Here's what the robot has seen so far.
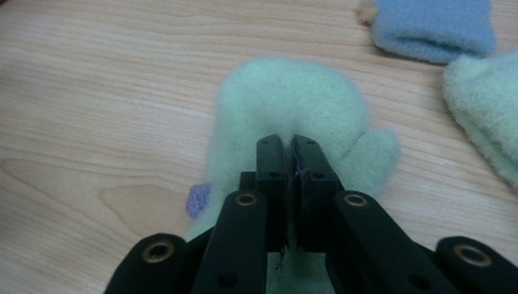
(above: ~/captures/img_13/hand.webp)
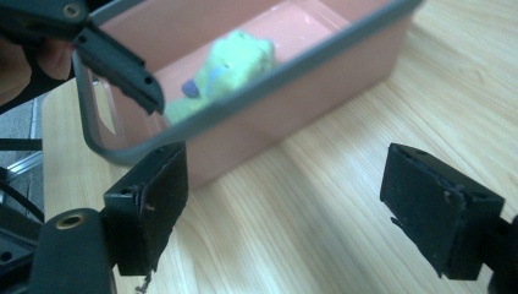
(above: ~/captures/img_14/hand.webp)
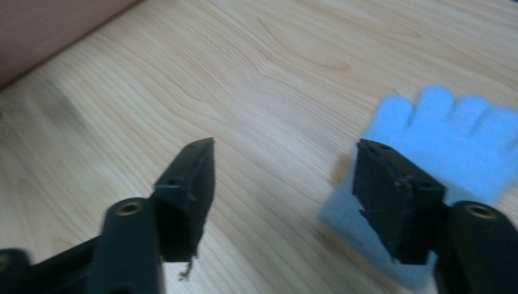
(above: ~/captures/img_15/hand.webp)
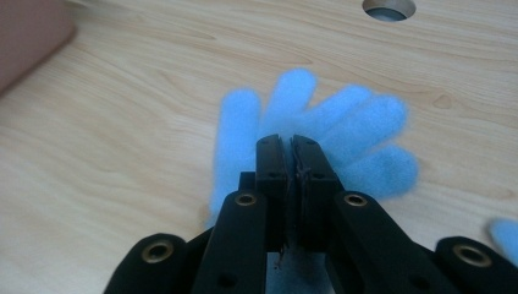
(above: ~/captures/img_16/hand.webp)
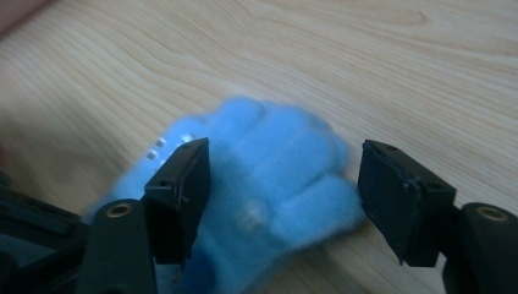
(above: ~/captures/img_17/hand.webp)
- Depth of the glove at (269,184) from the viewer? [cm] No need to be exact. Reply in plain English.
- Looks like 10 centimetres.
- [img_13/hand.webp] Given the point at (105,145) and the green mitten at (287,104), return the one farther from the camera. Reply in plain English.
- The point at (105,145), I'd say.
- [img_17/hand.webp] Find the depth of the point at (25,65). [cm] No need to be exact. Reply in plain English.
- Estimated at 19 centimetres.
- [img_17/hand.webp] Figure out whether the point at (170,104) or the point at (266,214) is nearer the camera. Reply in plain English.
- I'd say the point at (266,214).
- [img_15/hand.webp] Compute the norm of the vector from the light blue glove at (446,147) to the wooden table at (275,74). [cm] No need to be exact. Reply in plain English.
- Roughly 12 centimetres in a straight line.
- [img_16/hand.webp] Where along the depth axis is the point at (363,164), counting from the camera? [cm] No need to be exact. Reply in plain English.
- About 17 centimetres.
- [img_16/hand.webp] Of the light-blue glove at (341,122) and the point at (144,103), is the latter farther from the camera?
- Yep.
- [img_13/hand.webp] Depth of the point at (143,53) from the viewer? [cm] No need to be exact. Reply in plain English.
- The point at (143,53) sits about 17 centimetres away.
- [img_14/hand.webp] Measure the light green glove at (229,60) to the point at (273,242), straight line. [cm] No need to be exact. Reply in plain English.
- roughly 15 centimetres
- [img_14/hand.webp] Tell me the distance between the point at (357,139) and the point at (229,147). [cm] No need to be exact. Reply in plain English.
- They're about 11 centimetres apart.
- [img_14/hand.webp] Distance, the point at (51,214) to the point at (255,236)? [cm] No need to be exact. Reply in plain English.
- Estimated: 21 centimetres.
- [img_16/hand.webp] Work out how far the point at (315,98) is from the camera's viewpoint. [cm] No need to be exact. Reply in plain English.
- That's 21 centimetres.
